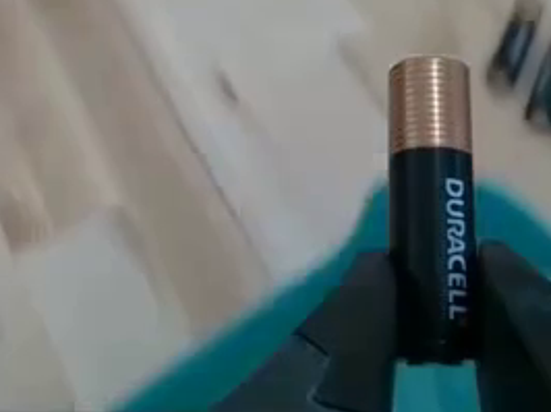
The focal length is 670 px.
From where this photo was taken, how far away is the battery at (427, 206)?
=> around 10.0 cm
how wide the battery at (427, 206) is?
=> around 1.2 cm
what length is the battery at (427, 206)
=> around 4.7 cm
